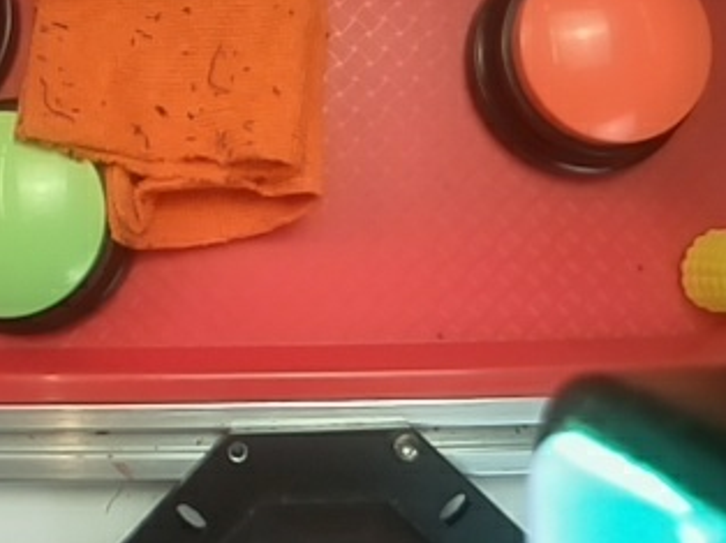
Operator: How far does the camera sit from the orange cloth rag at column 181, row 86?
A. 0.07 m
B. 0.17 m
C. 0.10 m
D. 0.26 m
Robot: D.
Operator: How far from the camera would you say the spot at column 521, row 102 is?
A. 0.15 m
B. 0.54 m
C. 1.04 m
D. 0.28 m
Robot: D.
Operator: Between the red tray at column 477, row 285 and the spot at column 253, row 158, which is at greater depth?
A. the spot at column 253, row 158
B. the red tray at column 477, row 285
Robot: B.
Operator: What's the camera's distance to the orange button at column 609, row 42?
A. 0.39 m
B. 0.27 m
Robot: B.
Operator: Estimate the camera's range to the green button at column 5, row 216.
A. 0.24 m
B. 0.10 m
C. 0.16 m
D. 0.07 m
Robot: A.
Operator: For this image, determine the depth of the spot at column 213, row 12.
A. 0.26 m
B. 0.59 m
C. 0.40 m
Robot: A.
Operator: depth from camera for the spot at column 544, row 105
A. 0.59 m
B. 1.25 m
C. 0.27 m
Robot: C.
